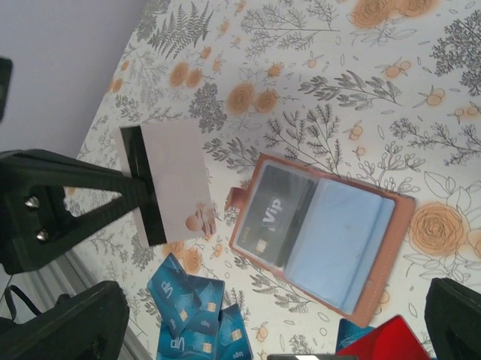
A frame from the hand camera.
**If the camera were centred on the red card at (385, 341) and should pan to centre the pale credit card at (170, 180), which pan direction would be an error, left or right?**
Right.

**Which arrow key, right or left, moves a cursor on this image from the pale credit card at (170, 180) toward the red card at (385, 341)?**
Right.

